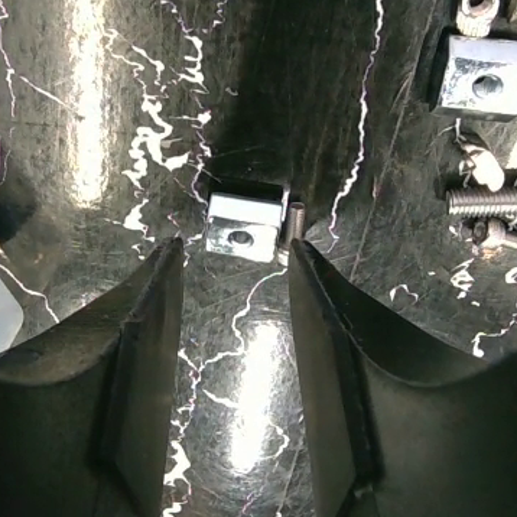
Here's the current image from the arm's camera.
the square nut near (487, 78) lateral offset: right by 2.3 inches
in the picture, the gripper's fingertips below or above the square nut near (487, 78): below
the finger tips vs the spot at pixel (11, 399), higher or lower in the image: higher
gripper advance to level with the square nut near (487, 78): 0.8 inches
